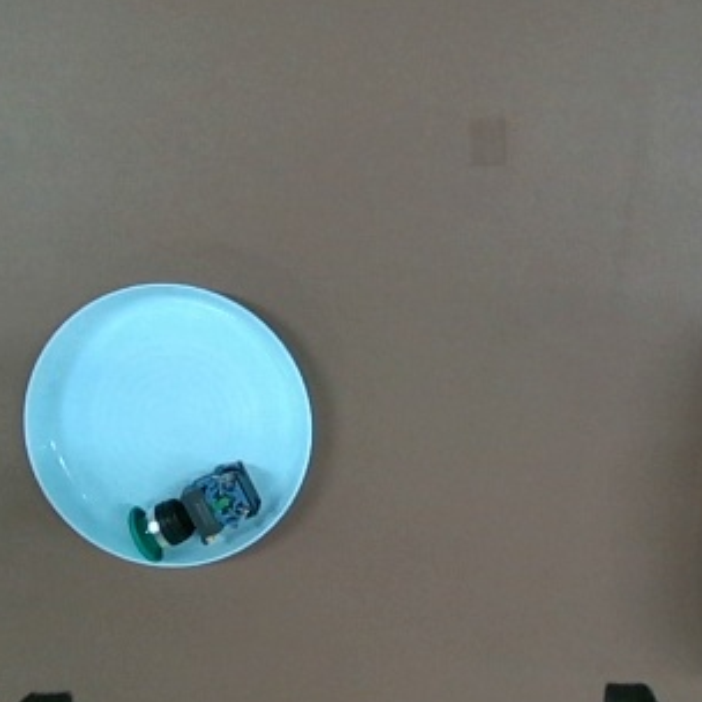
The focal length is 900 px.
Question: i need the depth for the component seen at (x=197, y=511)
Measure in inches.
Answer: 22.2

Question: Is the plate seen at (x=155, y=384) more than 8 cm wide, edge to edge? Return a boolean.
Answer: true

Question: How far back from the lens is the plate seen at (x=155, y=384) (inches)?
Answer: 23.0

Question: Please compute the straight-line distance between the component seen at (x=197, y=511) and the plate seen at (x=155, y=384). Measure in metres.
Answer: 0.088

